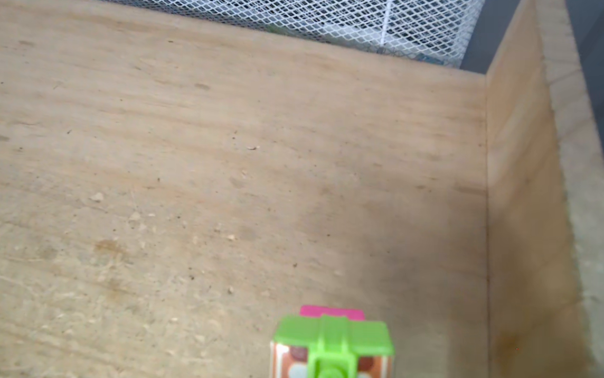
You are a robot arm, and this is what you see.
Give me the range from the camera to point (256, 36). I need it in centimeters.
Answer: 22.7 centimeters from the camera.
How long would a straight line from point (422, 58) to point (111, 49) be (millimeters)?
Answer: The distance is about 208 millimeters.
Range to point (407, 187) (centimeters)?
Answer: 16.2 centimeters.
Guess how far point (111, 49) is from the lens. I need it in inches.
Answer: Estimated at 8.7 inches.
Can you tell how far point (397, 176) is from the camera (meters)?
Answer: Estimated at 0.166 meters.
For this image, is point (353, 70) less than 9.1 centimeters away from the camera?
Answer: No.
